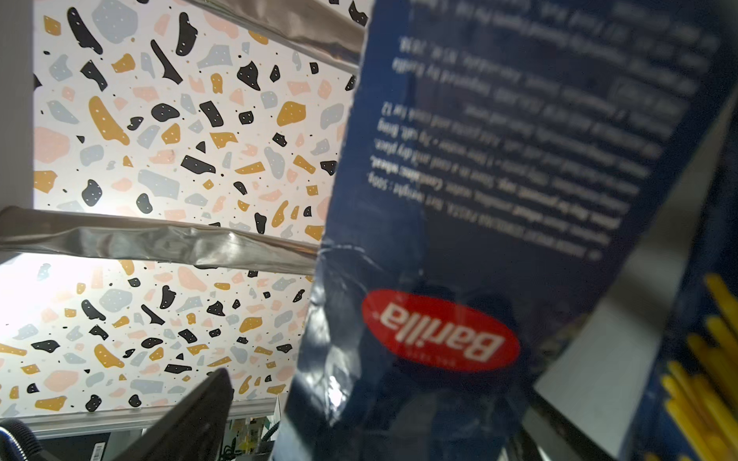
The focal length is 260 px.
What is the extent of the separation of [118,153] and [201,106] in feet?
0.557

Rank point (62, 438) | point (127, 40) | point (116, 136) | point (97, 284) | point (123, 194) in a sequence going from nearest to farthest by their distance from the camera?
point (127, 40) → point (116, 136) → point (123, 194) → point (97, 284) → point (62, 438)

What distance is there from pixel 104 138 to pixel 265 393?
0.710 metres

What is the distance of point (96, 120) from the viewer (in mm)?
439

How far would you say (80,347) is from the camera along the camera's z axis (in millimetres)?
569

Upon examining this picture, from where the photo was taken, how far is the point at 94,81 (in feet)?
1.378

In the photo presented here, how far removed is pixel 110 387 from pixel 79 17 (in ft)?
2.370

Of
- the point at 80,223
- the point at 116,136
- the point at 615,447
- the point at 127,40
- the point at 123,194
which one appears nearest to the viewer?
the point at 615,447

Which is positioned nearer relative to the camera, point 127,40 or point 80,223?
point 80,223

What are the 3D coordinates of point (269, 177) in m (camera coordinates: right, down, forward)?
(-0.215, -0.106, 0.560)

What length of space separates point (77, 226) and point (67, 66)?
45.7cm

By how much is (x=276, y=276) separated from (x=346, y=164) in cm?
65.4

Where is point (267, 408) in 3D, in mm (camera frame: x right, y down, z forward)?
(-306, 496, 784)

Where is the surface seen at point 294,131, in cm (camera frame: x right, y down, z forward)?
(-15.4, -18.9, 53.9)

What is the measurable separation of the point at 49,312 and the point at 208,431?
2.503 feet

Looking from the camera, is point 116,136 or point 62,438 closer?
point 116,136

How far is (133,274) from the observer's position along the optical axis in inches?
21.67

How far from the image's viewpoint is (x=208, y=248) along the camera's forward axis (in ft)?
0.624

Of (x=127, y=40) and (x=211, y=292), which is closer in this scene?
(x=127, y=40)

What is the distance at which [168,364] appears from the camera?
2.132 feet

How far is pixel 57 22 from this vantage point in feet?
1.252

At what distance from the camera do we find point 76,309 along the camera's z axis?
0.539 m

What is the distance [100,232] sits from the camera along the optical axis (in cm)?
16.1
